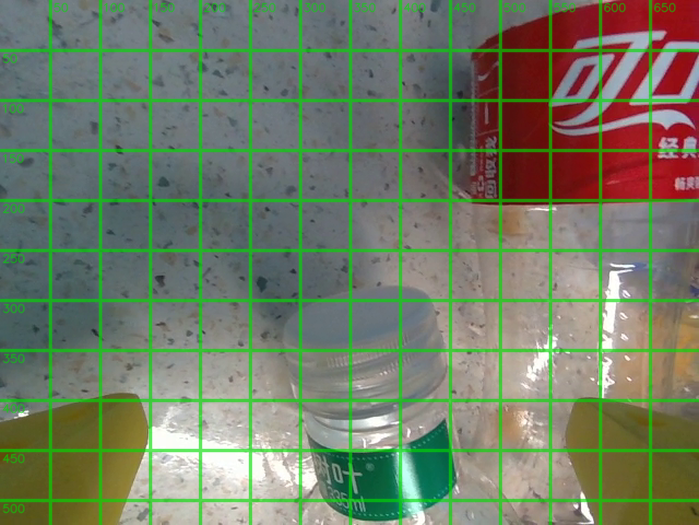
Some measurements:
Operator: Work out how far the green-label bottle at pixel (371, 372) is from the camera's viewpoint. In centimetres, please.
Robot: 9 cm
